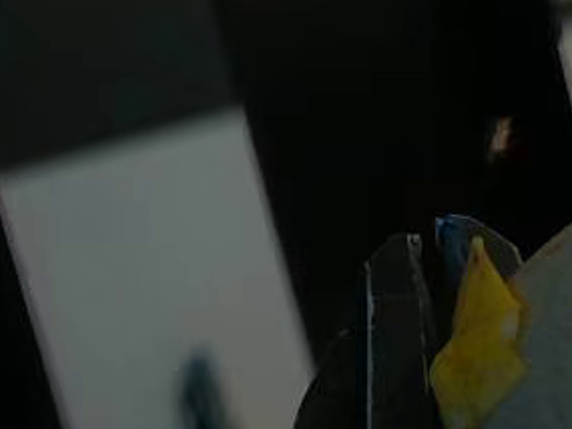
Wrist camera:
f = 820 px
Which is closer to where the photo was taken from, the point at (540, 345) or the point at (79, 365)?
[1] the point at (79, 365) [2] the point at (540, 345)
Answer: [2]
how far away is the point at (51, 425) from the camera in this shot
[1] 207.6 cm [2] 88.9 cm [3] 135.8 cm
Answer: [2]
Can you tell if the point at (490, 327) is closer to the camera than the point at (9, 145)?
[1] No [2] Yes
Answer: [2]
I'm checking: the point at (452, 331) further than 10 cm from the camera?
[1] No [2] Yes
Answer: [1]
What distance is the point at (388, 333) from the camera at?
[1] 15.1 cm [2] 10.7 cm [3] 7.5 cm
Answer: [3]
